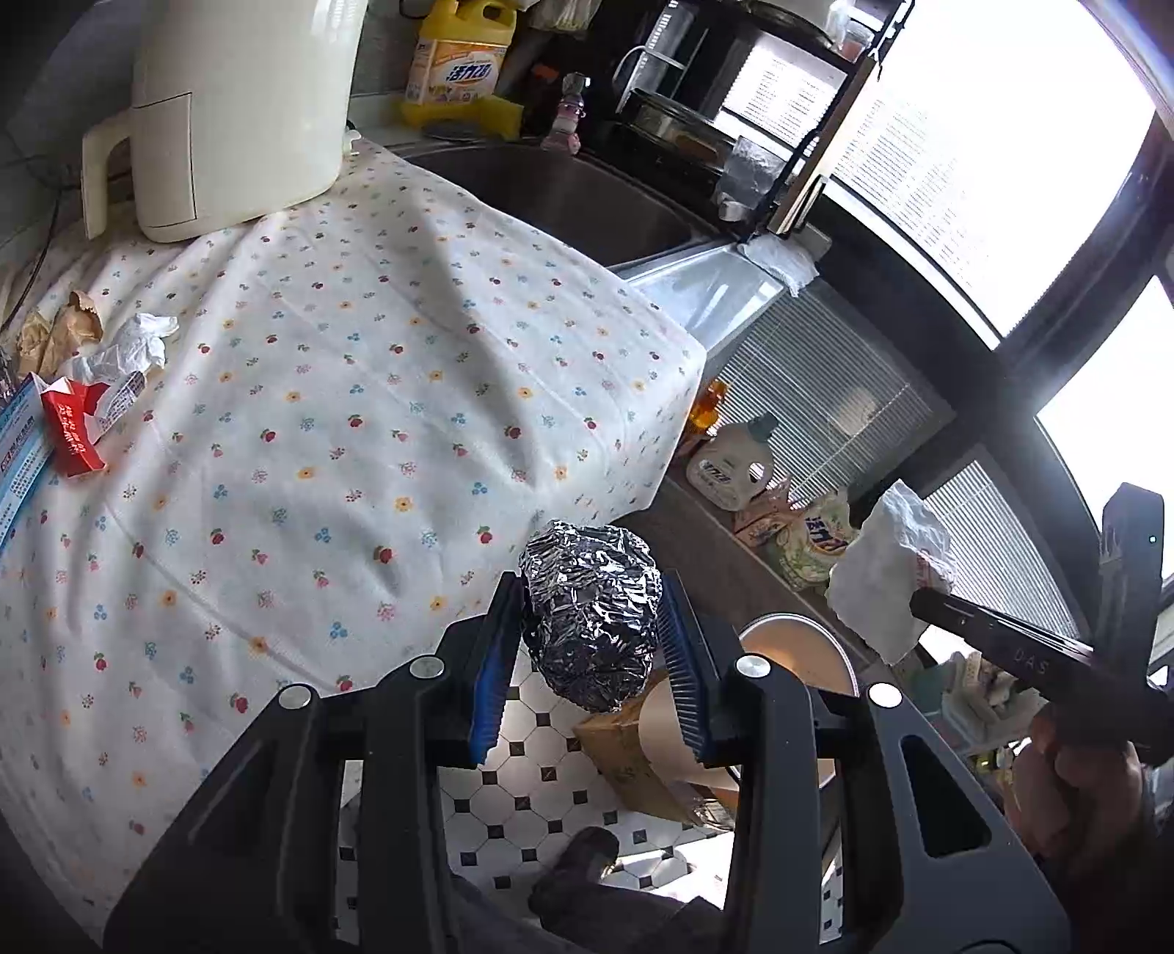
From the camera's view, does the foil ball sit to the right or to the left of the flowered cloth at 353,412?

right

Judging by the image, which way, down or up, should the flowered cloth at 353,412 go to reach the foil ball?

down

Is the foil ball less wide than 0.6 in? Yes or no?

No.

